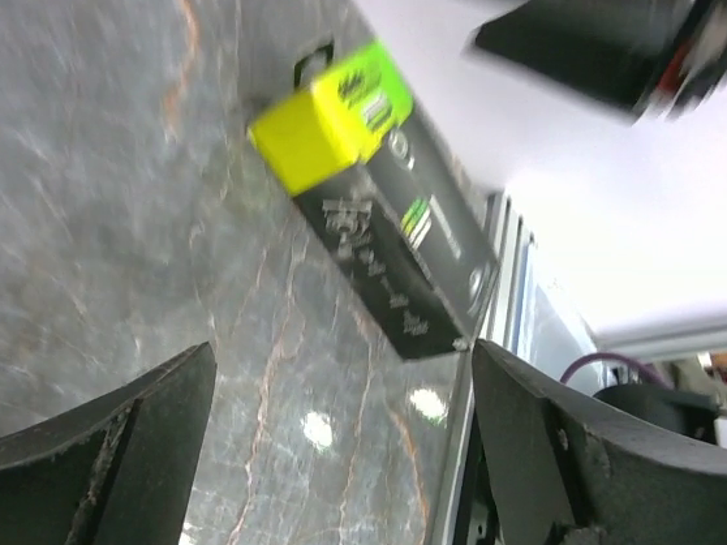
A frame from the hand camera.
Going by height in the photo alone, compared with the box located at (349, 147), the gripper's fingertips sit lower.
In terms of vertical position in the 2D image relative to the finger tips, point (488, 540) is further down.
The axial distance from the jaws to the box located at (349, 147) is 15 cm.
